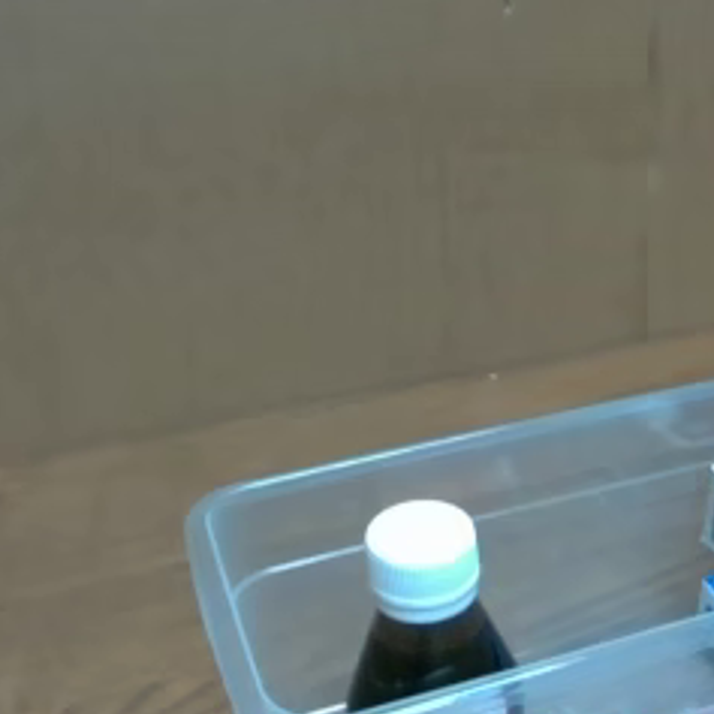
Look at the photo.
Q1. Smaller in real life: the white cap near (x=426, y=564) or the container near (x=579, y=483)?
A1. The white cap

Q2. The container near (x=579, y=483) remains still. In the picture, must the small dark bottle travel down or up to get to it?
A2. Up

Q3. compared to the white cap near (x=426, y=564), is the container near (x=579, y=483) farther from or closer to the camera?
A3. Farther

